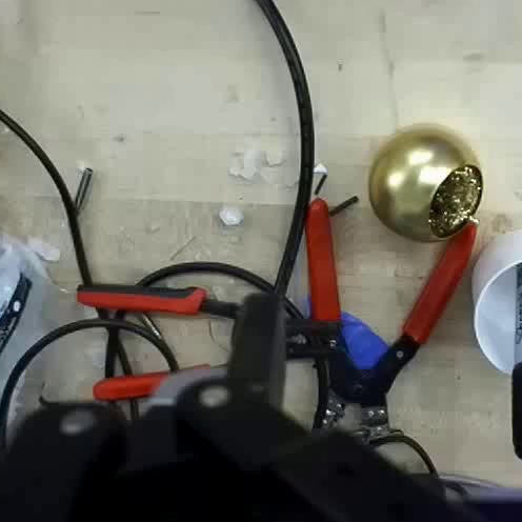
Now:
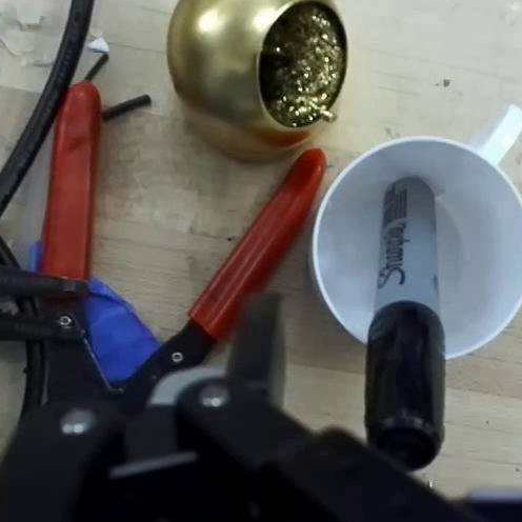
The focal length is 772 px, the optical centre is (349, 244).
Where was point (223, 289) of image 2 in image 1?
[421, 314]
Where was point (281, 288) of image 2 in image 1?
[456, 304]
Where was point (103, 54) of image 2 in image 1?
[323, 174]
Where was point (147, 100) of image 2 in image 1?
[356, 199]
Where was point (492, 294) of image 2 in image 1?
out of view
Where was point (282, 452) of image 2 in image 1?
on the gripper
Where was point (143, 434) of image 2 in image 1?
on the gripper
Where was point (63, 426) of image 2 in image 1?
on the gripper
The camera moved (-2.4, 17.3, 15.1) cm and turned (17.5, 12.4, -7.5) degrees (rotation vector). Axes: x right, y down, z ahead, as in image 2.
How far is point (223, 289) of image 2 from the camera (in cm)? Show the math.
Same point in image 1: (421, 314)
Lens distortion: small
Corrected for the turn = (421, 314) rotated by (-17.5, -12.4, 7.5) degrees = (224, 566)
Disparity in y = 566 - 289 = 277 px
Pixels from centre = 566 - 244 = 322 px
Depth = (focal length * move down - pixels from centre * move ahead) / disparity = (772 * 17.3 - 322 * 15.1) / 277 = (13355.6 - 4862.2) / 277 = 8493.4 / 277 = 30.7 cm
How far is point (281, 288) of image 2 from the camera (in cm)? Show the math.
Same point in image 1: (456, 304)
Lens distortion: small
Corrected for the turn = (456, 304) rotated by (-17.5, -12.4, 7.5) degrees = (263, 558)
Disparity in y = 558 - 288 = 270 px
Pixels from centre = 558 - 244 = 314 px
Depth = (focal length * move down - pixels from centre * move ahead) / disparity = (772 * 17.3 - 314 * 15.1) / 270 = (13355.6 - 4741.4) / 270 = 8614.2 / 270 = 31.9 cm
